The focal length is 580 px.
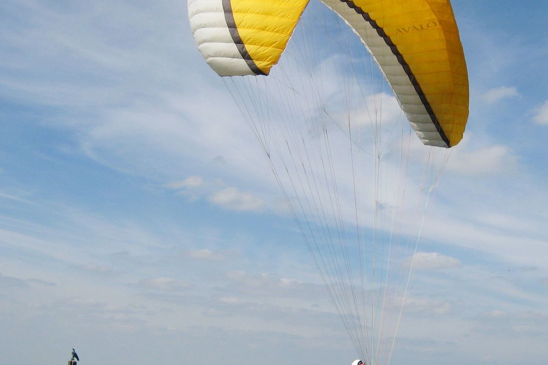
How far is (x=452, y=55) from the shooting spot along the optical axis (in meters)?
12.0

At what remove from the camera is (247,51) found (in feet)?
29.5

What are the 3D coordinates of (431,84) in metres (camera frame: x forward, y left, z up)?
(12.13, -3.36, 2.09)

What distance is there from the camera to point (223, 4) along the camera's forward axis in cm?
950

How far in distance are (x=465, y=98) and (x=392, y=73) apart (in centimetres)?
173

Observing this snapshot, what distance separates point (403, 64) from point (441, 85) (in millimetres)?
924

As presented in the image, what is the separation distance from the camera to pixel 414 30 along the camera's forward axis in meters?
11.8

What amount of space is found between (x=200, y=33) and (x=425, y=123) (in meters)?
5.43

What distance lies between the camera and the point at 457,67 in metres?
12.1

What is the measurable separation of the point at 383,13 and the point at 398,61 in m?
1.02

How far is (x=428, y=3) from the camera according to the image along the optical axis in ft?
38.4

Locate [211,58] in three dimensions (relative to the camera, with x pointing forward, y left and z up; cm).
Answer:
(953, 96, 198)

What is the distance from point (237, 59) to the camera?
914 cm

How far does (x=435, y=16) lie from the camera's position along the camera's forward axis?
11.7 meters

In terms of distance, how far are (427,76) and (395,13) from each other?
57.3 inches

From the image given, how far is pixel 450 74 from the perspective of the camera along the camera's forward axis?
11969mm

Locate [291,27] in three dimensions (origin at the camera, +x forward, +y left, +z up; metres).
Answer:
(8.81, -0.28, 2.32)

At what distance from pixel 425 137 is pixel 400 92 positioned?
1.19 meters
